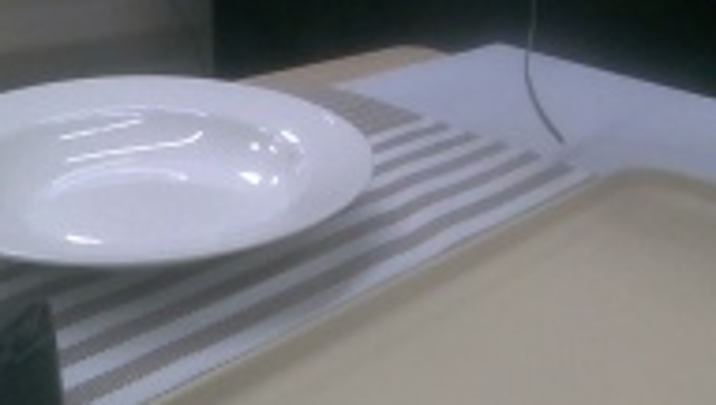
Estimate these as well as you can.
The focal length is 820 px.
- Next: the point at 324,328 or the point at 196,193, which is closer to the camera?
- Between the point at 196,193 and the point at 324,328, the nearer to the camera turns out to be the point at 324,328.
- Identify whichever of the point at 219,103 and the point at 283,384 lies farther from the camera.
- Out of the point at 219,103 and the point at 283,384, the one further from the camera is the point at 219,103.
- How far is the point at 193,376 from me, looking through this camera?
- Seen from the camera, the point at 193,376 lies at a depth of 28 centimeters.
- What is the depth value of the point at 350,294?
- Seen from the camera, the point at 350,294 lies at a depth of 34 centimeters.
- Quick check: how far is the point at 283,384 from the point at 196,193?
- The distance of the point at 283,384 from the point at 196,193 is about 15 centimeters.
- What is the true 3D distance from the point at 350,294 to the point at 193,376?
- distance from the point at 350,294 to the point at 193,376 is roughly 8 centimeters
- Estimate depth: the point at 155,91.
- The image puts the point at 155,91 at a depth of 46 centimeters.
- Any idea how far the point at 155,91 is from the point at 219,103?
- Taking depth into account, the point at 155,91 and the point at 219,103 are 4 centimeters apart.
